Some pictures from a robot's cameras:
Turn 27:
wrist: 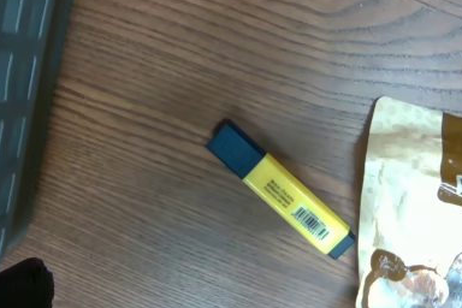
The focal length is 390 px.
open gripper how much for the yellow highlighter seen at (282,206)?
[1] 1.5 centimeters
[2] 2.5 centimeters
2
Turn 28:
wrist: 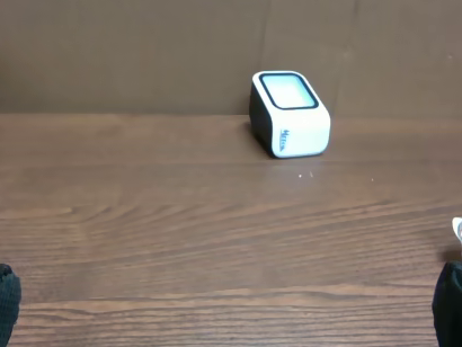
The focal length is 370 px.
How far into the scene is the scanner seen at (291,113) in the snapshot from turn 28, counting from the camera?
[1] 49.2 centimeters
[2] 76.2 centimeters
1
